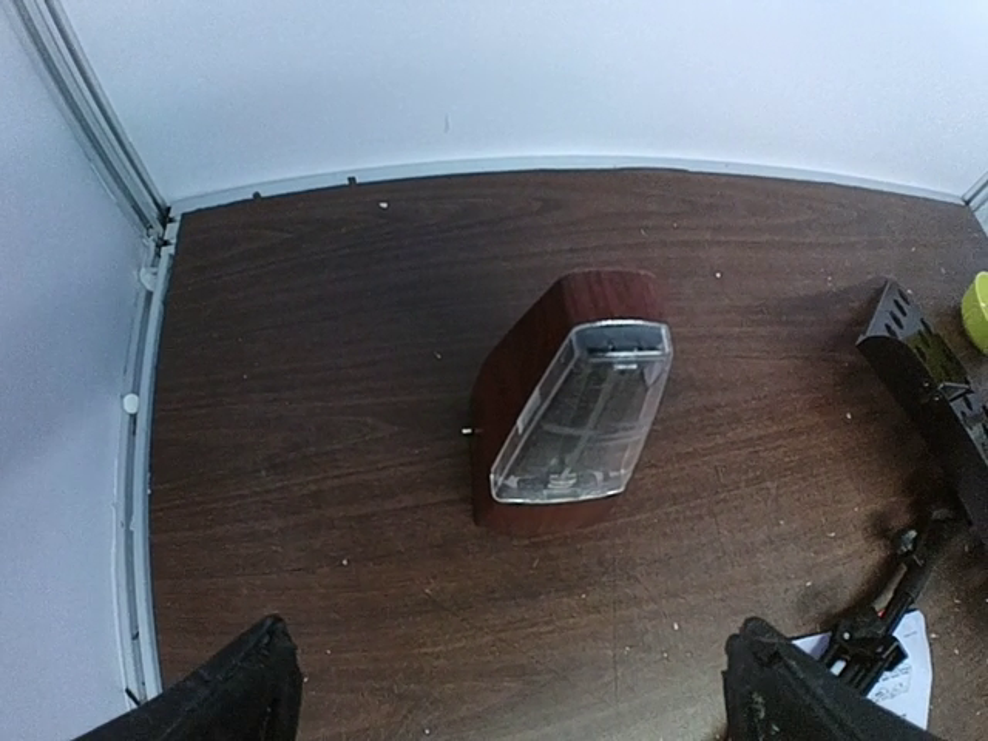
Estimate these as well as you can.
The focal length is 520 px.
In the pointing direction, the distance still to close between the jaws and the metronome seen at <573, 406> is 4.6 in.
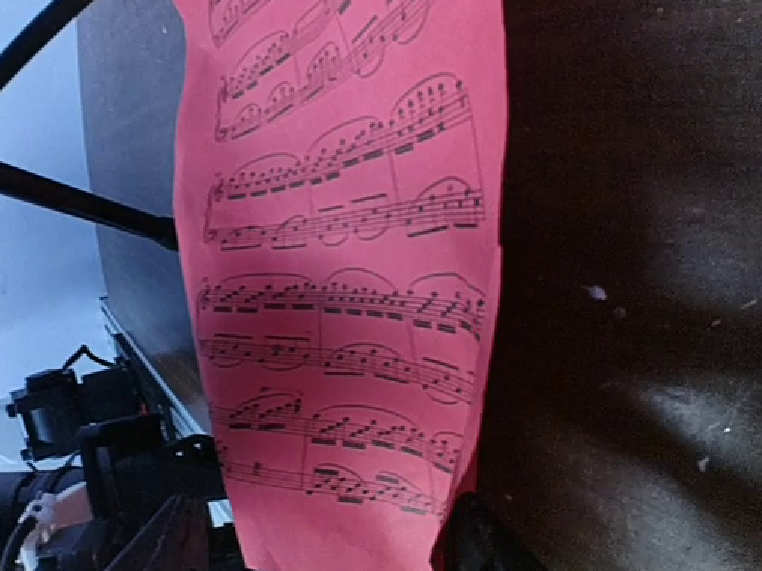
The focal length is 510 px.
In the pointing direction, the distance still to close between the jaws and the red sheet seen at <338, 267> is 3.2 in.
